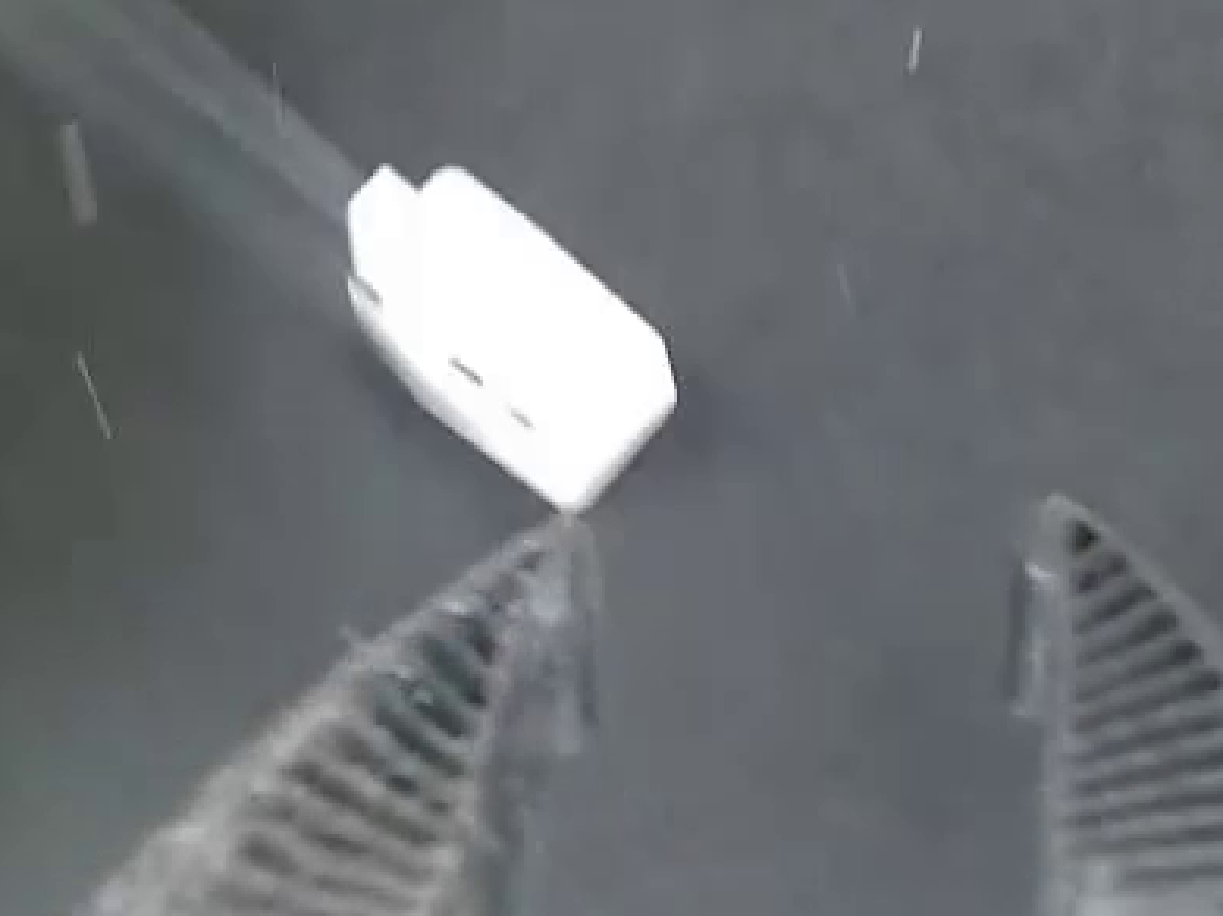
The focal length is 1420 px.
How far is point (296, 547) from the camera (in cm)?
24.3
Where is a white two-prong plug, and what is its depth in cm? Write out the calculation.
Pixel: (512, 378)
Endpoints: (348, 200), (636, 452)
Size in the image = sqrt((636 - 348)^2 + (452 - 200)^2) = 383 px
Actual size: about 6.3 cm
Depth = focal length * actual size / size in the image = 1420 * 6.3 / 383 = 23.4 cm
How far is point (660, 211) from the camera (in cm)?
25.1
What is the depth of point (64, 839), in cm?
23.9
